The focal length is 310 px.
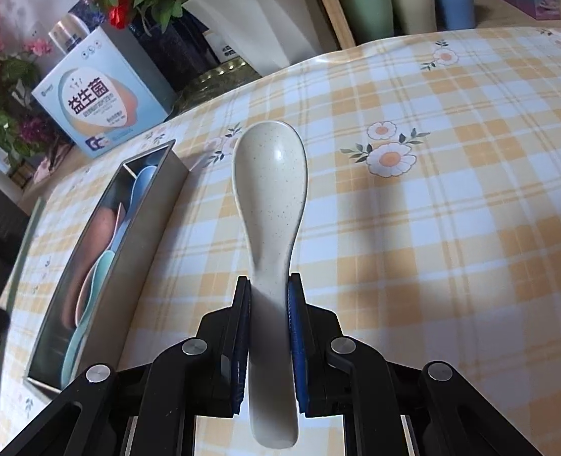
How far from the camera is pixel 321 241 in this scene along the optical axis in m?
0.21

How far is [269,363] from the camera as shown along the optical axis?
101 mm

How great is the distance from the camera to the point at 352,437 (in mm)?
55

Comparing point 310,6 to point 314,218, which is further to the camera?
point 310,6

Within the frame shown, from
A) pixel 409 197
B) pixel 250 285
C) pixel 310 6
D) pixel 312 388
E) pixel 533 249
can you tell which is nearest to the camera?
pixel 312 388

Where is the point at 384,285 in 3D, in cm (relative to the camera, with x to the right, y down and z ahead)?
(6.1, 3.4, 17.5)

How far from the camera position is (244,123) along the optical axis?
0.36 metres

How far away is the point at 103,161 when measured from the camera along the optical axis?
51.7cm

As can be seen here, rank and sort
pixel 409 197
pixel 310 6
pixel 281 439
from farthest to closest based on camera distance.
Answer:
pixel 310 6 > pixel 409 197 > pixel 281 439

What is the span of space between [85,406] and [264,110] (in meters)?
0.35

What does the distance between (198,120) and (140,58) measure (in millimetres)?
234

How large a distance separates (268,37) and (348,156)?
220 millimetres

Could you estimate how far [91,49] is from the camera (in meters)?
0.42

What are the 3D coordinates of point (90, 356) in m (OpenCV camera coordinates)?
(-0.141, 0.099, 0.189)

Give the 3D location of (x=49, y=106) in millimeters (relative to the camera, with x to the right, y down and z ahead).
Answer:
(-517, -267, 520)

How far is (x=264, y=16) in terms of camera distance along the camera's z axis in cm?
31.9

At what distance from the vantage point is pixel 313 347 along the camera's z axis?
81 millimetres

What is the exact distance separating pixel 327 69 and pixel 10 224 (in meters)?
0.88

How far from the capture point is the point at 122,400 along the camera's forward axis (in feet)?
0.21

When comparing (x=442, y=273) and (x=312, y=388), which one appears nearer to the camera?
(x=312, y=388)

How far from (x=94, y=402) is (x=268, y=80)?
41.4cm

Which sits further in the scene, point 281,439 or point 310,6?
point 310,6
